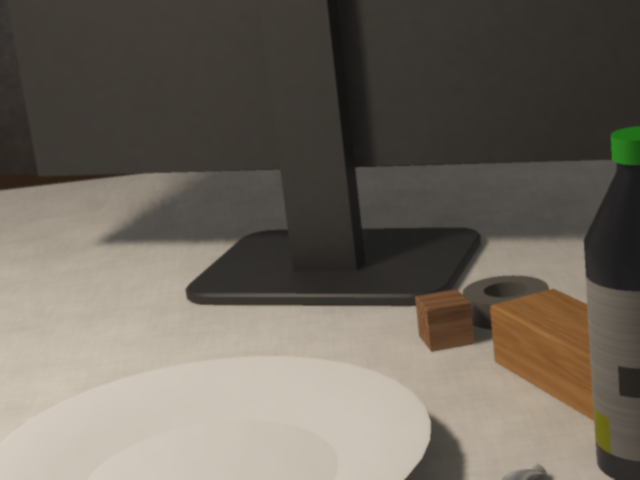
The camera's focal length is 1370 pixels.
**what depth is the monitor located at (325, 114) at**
I'd say 1071 millimeters.

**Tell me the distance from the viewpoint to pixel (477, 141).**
It's about 1067 millimeters away.

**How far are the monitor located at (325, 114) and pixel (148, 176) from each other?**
Straight line: 507 millimeters.

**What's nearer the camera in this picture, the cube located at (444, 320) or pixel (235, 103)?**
That would be the cube located at (444, 320).

